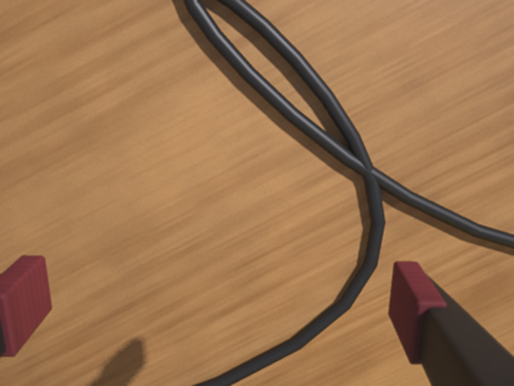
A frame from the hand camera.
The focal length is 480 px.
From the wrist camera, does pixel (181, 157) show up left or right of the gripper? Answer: left
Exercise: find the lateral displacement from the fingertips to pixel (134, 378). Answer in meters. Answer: left 0.053 m
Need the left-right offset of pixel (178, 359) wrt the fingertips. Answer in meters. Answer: left 0.031 m
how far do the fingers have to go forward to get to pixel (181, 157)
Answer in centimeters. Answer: 10.3 cm
